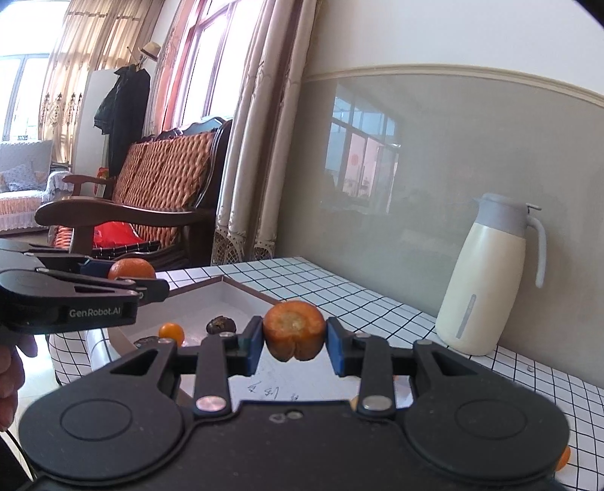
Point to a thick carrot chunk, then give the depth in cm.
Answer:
(295, 329), 13.2 cm

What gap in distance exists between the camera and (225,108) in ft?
4.226

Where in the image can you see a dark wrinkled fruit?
[221, 325]

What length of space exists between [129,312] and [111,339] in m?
0.196

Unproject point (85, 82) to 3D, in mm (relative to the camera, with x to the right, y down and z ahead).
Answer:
(-2487, -2082, 2134)

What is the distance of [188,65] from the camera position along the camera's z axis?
1.666m

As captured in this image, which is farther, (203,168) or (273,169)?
(203,168)

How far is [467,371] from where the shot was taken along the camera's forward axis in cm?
6.7

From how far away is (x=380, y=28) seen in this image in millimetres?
579

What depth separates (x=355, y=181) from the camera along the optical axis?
689 mm

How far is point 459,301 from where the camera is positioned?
1.364 ft

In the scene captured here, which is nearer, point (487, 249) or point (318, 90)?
point (487, 249)

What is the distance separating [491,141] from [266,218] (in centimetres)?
62.4

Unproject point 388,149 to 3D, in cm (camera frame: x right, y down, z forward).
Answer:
(22.2, -25.9, 61.7)

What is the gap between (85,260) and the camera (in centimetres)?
18.3

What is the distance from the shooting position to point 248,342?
10.5cm

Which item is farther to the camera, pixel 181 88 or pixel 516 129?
pixel 181 88

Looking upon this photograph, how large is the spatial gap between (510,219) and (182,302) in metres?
0.528

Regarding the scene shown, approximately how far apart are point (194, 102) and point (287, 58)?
1.158m
